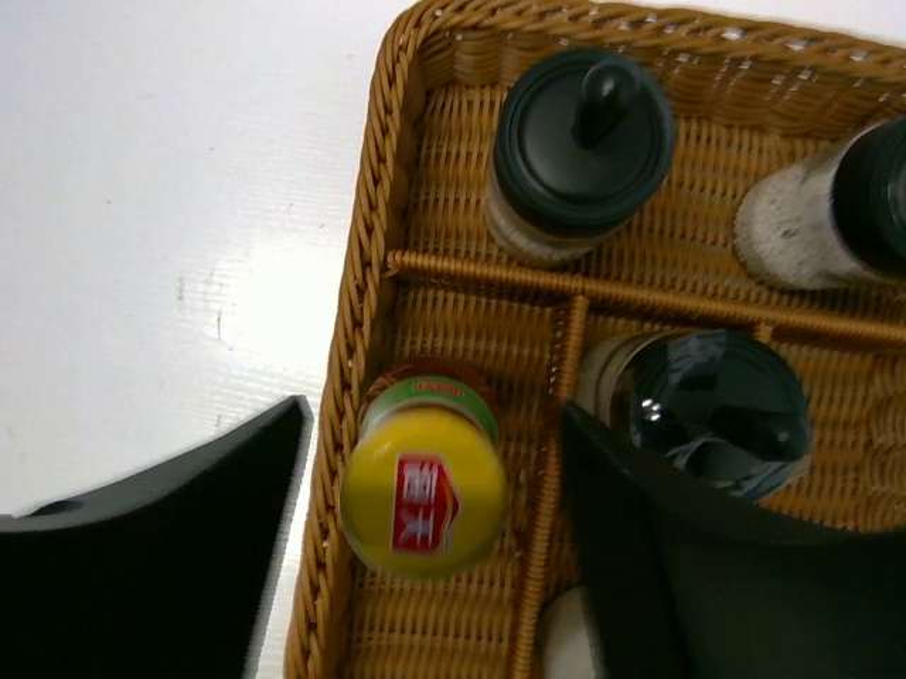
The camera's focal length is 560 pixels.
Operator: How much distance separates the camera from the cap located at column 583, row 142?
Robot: approx. 18.1 cm
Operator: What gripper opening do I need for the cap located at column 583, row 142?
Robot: approx. 6.3 cm
